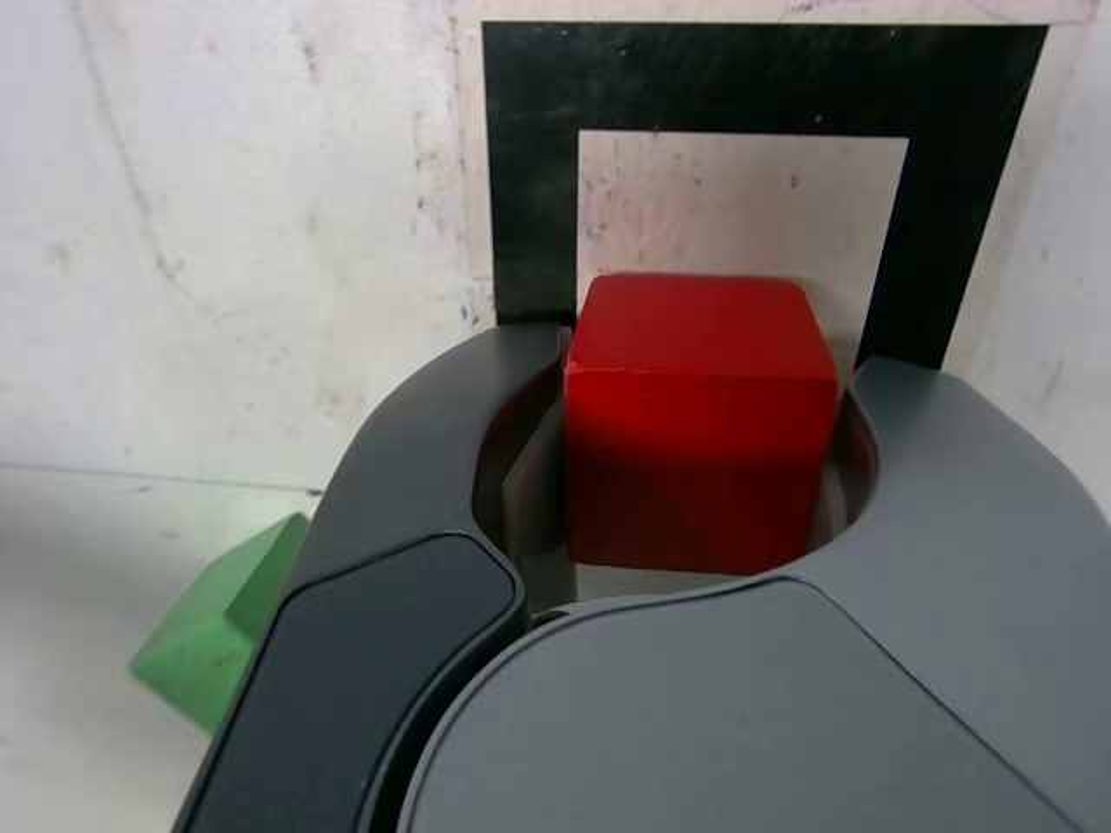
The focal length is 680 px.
(1) Compared with the red cube located at [700, 382], is the green block located at [195, 660] on the right or the left in the picture?
Solution: left
(2) Vertically in the frame, which direction is the red cube located at [700, 382] from the green block located at [195, 660]: down or up?
Solution: up
(3) Would getting the red cube located at [700, 382] to the green block located at [195, 660] involve moving it closer to the camera or farther from the camera?
Solution: farther
(4) Is the red cube located at [700, 382] too wide to be grasped by fingers that can open only to 8 centimetres?
Solution: no
